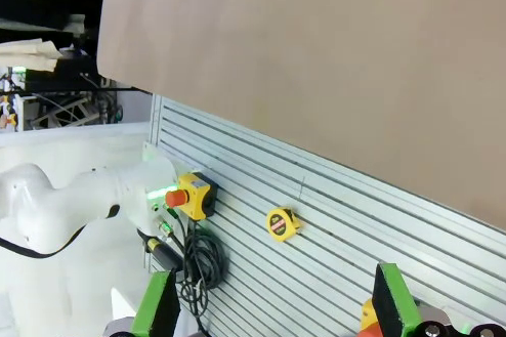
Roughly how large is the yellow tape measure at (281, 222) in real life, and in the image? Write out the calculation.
Real size ≈ 5.5 cm
Endpoints: (273, 210), (290, 236)
Apparent size = √((290 − 273)² + (236 − 210)²) = 31 px
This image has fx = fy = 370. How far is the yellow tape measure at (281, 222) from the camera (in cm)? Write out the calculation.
Depth = focal length × real size / apparent size = 370 × 5.5 / 31 = 65.6 cm
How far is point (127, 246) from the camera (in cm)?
194.6
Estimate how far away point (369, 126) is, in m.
0.386
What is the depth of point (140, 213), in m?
0.836
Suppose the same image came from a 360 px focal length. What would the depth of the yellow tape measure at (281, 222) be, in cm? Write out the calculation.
Depth = focal length × real size / apparent size = 360 × 5.5 / 31 = 63.9 cm
